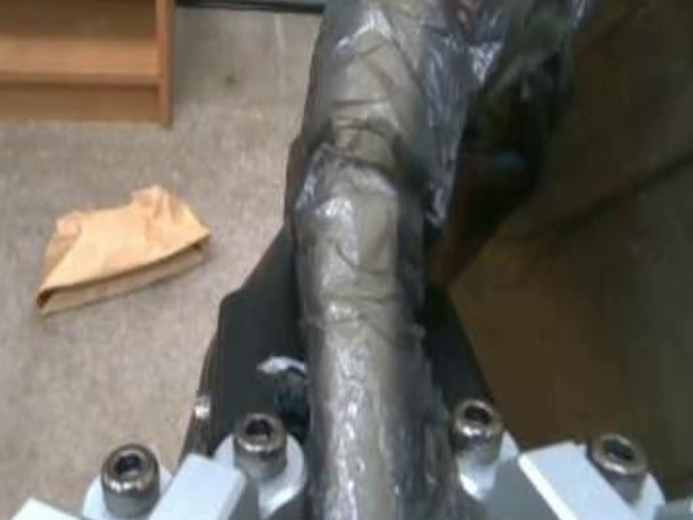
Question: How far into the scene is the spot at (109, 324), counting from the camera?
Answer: 0.674 m.

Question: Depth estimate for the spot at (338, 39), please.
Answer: 0.130 m.

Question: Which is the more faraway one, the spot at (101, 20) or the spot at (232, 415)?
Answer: The spot at (101, 20).

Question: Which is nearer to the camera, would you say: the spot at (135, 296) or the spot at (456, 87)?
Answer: The spot at (456, 87).

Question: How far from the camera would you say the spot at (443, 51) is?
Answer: 0.131 m.

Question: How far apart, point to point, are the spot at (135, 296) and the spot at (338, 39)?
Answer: 0.623 m.

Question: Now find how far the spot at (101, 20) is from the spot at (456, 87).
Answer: 0.926 m.

